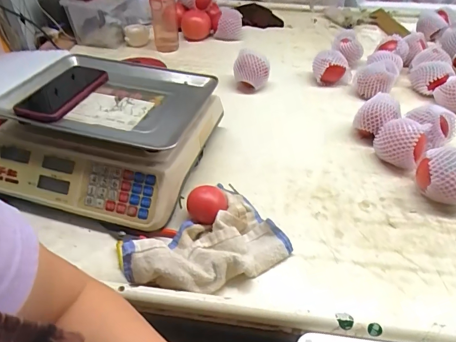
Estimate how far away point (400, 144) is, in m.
0.62
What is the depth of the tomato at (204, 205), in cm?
55.7
